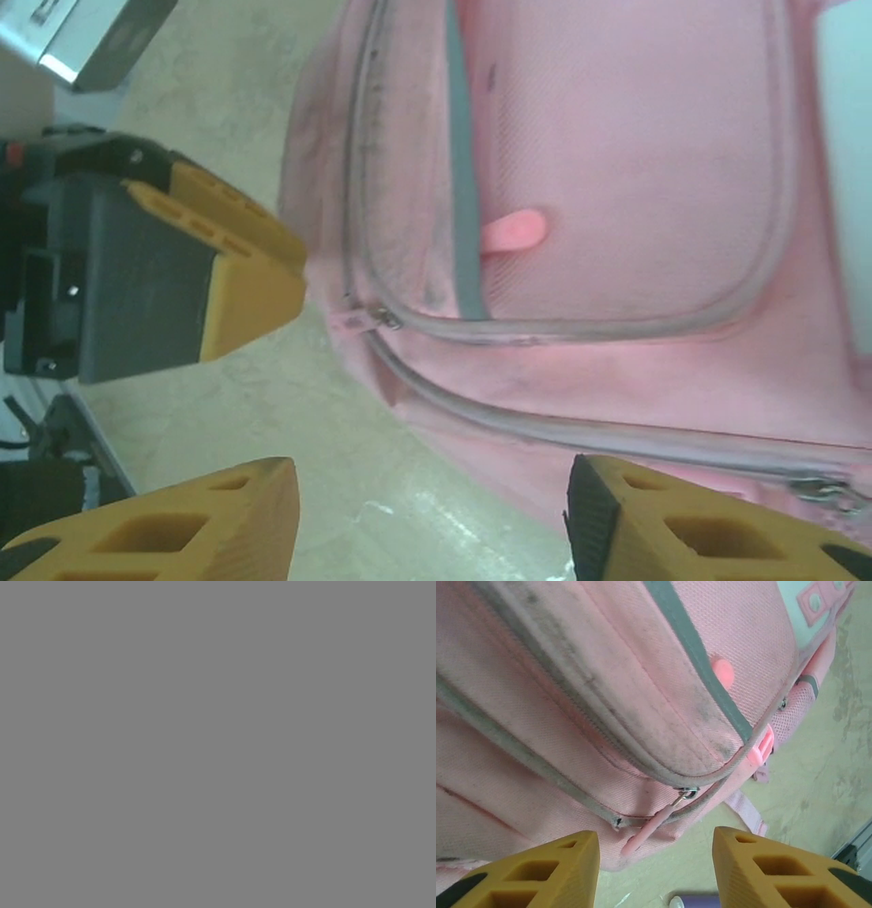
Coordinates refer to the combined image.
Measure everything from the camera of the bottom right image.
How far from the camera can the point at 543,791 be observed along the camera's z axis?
105 mm

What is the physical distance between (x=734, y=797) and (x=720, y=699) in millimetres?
187

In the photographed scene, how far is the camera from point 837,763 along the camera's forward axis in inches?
17.13

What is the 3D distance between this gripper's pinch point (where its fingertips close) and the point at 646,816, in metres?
0.03

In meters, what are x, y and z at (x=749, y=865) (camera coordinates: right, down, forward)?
(0.024, 0.030, 0.066)

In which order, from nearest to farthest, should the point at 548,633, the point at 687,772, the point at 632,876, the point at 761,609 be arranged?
the point at 548,633 < the point at 687,772 < the point at 761,609 < the point at 632,876

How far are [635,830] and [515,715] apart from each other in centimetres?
7.1

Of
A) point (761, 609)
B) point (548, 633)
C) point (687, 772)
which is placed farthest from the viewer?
point (761, 609)

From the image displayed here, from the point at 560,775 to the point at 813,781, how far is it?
15.67 inches

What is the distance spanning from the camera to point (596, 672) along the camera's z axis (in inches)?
3.30

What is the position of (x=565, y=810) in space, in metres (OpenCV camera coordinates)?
(-0.036, 0.028, 0.110)

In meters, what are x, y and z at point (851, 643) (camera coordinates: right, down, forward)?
(0.330, -0.164, 0.434)

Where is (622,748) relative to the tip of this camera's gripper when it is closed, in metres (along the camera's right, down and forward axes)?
(-0.011, -0.032, 0.004)

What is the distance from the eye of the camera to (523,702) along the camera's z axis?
0.284 feet

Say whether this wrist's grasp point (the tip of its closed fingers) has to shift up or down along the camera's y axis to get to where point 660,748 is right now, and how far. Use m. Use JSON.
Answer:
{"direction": "up", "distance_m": 0.032}

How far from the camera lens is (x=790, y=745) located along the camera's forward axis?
341 millimetres

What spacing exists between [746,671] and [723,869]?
0.10m

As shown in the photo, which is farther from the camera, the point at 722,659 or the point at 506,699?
the point at 722,659

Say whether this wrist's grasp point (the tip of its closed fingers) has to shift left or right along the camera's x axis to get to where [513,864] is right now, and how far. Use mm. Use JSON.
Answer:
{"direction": "left", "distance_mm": 37}

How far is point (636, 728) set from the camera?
0.10 metres

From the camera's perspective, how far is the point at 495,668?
8.1 centimetres

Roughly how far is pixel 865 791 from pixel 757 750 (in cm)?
48.4

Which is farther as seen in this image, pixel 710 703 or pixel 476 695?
pixel 710 703

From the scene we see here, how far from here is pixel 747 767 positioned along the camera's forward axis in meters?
0.20

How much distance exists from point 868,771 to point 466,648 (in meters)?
0.68

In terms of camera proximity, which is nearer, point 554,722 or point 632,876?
point 554,722

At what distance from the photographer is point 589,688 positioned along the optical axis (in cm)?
8.4
